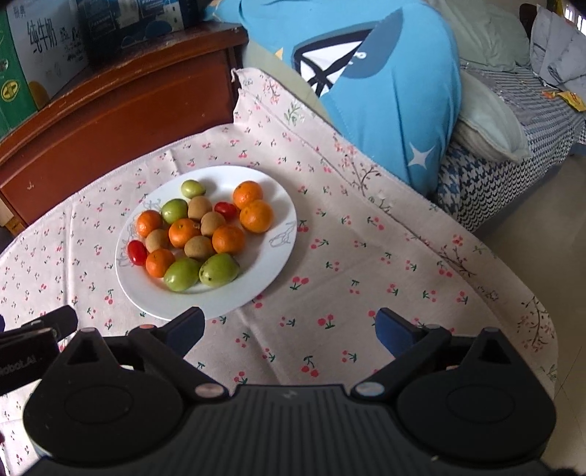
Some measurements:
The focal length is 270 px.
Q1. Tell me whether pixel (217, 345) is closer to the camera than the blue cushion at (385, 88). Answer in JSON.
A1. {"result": false}

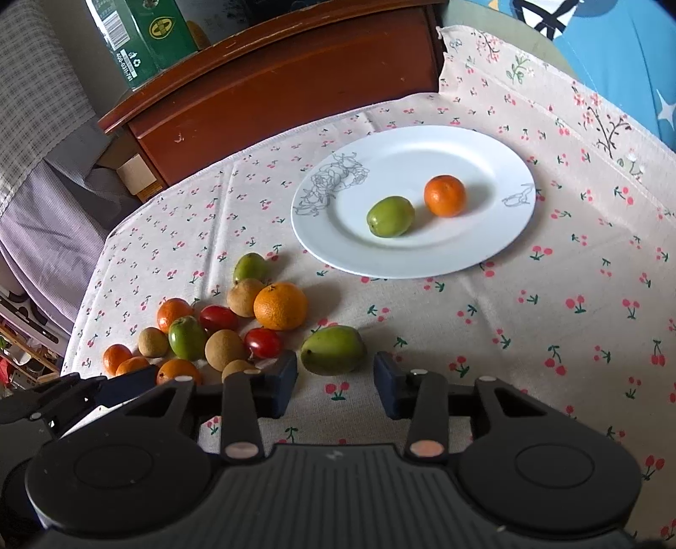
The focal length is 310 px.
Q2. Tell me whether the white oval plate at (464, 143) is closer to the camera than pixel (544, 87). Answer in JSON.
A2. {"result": false}

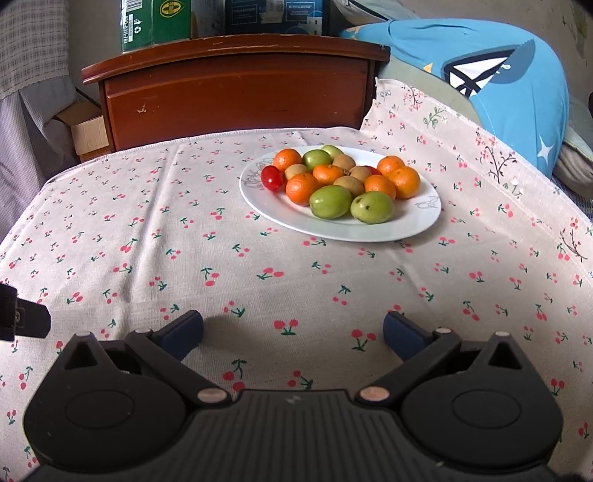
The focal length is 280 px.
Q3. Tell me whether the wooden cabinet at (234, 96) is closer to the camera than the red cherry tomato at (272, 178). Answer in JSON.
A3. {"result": false}

